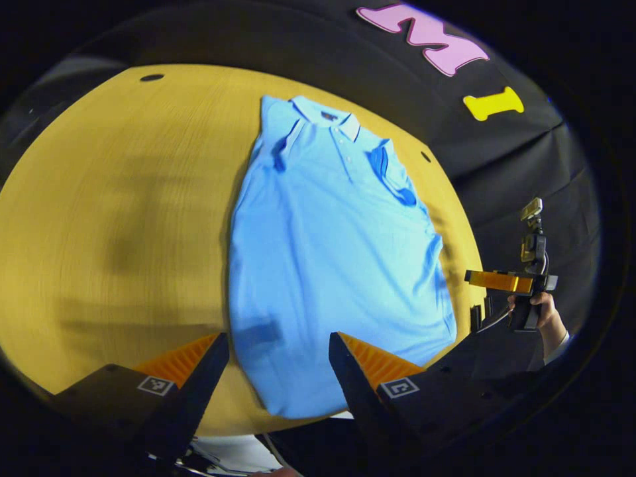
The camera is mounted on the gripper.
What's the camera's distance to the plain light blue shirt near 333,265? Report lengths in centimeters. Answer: The camera is 21.9 cm from the plain light blue shirt near 333,265.
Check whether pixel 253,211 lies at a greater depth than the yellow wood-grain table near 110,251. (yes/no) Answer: yes
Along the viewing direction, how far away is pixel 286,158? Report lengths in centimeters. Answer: Approximately 24.2 cm.
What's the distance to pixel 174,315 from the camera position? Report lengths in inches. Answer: 4.9 in or so.
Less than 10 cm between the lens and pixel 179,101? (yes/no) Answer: no
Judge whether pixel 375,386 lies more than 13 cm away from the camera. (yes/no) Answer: no
